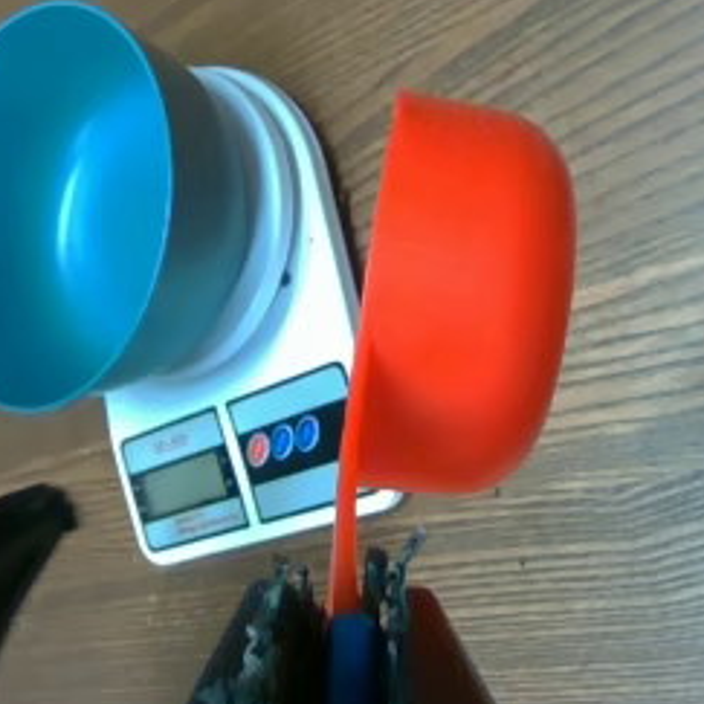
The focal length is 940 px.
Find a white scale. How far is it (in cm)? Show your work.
Position in the image: (221, 427)
Opposite edges: (206, 555), (267, 83)
Size in pixels = sqrt((267 - 206)^2 + (555 - 83)^2) = 476 px
Physical size ≈ 21.5 cm
Depth = focal length * physical size / size in pixels = 940 * 21.5 / 476 = 42.5 cm
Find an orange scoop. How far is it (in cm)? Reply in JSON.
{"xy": [467, 299], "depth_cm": 11.0}
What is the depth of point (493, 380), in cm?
11.1
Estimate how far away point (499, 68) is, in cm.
37.8
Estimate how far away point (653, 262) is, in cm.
33.7
